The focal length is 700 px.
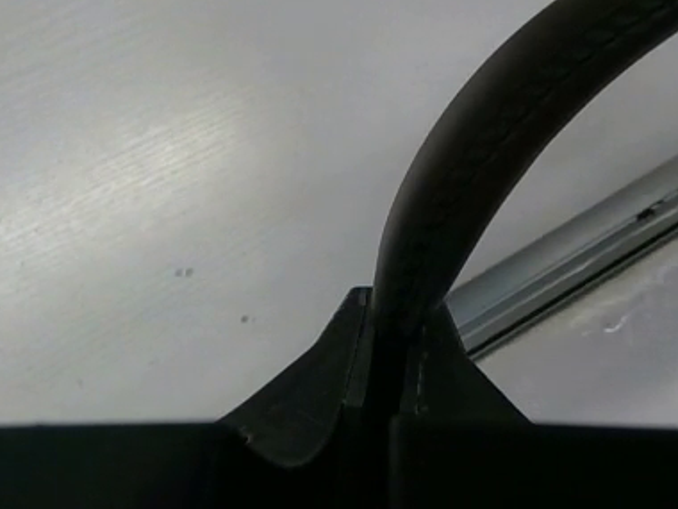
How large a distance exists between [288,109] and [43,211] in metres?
0.13

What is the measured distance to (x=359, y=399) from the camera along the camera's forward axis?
0.09 m

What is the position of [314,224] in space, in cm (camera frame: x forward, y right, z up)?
(38.8, -1.2, 1.7)

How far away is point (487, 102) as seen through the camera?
9.6 centimetres

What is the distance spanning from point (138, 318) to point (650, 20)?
335 millimetres

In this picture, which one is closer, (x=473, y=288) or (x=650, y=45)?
(x=650, y=45)

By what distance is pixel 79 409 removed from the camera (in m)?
0.39

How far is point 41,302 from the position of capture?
37.7 cm

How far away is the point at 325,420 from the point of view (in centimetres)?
8.3

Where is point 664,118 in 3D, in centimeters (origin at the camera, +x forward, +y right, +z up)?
(40.3, 19.8, 8.2)

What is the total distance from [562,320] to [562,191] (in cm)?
7.7

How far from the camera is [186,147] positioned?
37.6 cm

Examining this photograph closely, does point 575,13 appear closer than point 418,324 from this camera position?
Yes

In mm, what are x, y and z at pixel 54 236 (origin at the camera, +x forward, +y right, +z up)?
(375, -143, 9)

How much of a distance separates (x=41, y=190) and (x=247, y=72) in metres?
0.12

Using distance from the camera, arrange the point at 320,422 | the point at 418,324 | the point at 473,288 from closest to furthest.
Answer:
the point at 320,422
the point at 418,324
the point at 473,288

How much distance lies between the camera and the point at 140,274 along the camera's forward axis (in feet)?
1.25

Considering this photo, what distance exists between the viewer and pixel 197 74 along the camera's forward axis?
37.2cm

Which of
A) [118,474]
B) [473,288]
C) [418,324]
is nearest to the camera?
[118,474]

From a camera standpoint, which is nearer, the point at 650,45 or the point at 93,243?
the point at 650,45

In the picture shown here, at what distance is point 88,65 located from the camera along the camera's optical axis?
1.203 feet

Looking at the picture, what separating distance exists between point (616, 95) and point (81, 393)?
13.44 inches
